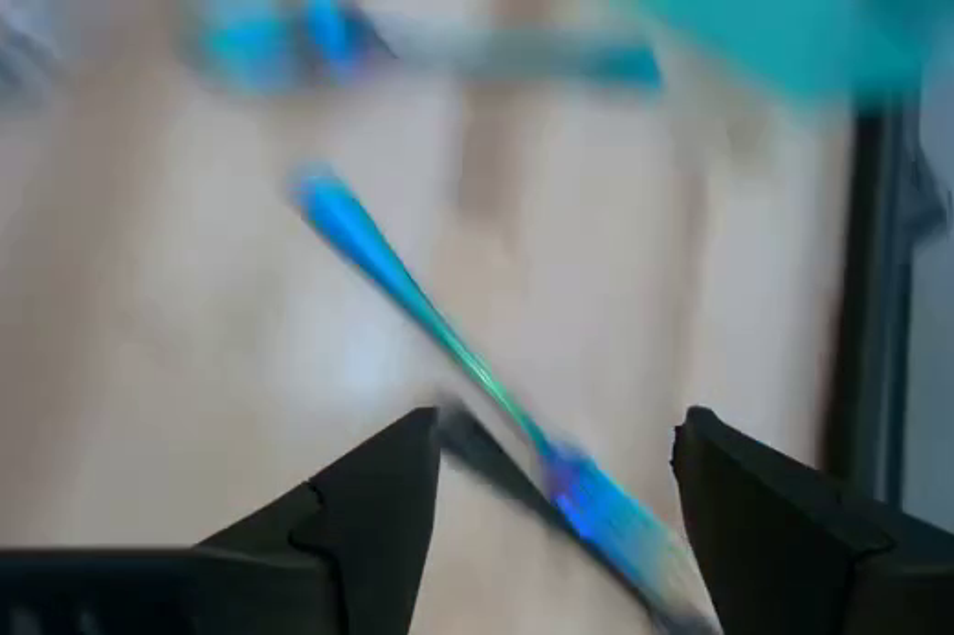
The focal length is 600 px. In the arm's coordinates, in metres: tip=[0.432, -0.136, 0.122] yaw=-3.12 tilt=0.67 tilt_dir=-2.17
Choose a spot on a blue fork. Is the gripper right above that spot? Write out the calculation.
Blue fork: pixel (455, 353)
Where the gripper would land: (388, 432)
Offset right in the picture: about 0.025 m
Offset up in the picture: about 0.030 m
Picture right, in the arm's axes = (cos(yaw), sin(yaw)) = (cos(-3.12), sin(-3.12)) = (-1.000, -0.022)
Picture up, in the arm's axes = (-sin(yaw), cos(yaw)) = (0.022, -1.000)
Move = offset right * picture right + offset up * picture up = 0.025 * (-1.000, -0.022) + 0.030 * (0.022, -1.000) = (-0.024, -0.031) m
Target = tip + move = (0.432, -0.136) + (-0.024, -0.031) = (0.408, -0.167) m
Distance to move = sqrt((-0.024)^2 + (-0.031)^2) = 0.039 m
Lined up (within 0.02 m)? 0.039 >= 0.02, so no
